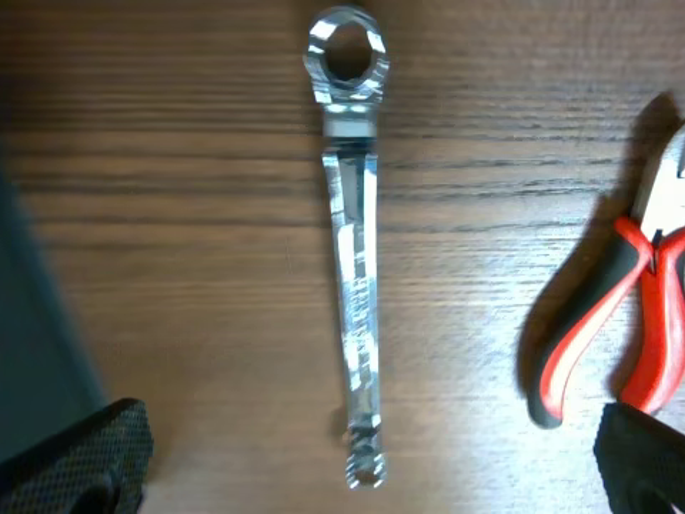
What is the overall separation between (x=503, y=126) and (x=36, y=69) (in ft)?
0.401

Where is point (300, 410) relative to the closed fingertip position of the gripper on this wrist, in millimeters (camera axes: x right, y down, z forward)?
(-22, 25, 86)

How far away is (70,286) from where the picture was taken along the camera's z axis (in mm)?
156

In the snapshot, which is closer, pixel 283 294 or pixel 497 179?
pixel 497 179

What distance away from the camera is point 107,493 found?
85 mm

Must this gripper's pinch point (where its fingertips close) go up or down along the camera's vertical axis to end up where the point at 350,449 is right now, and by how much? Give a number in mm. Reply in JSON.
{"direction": "down", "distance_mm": 39}

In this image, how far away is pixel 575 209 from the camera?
0.439 feet

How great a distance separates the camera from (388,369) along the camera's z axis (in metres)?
0.169

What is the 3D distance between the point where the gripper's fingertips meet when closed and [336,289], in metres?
0.062

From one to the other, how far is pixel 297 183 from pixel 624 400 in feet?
0.470

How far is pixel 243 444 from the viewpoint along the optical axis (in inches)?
7.58

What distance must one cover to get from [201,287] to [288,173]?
0.165 ft

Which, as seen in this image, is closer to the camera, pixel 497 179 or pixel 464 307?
pixel 497 179

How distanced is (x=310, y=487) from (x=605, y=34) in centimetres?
20.0

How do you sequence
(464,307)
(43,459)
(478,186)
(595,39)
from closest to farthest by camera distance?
(43,459), (595,39), (478,186), (464,307)

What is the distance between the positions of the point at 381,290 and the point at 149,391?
0.323ft

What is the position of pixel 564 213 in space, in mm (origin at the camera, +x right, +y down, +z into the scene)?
(67, -13, 135)

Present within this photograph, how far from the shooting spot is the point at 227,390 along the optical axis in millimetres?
177

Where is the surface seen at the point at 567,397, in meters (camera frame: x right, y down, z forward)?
(0.087, 0.054, 0.172)

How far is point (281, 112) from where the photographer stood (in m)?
0.124

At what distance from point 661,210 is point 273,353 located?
0.130 m

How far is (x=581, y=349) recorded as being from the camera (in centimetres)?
14.5

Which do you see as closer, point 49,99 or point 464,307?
point 49,99

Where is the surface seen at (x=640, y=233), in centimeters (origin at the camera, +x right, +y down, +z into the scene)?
(8.5, -0.7, 12.6)

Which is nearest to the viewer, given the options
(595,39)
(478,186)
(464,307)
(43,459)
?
(43,459)

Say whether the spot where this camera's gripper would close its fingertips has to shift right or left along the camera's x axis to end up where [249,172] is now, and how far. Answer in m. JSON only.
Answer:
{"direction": "left", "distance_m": 0.032}

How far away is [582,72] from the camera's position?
115 mm
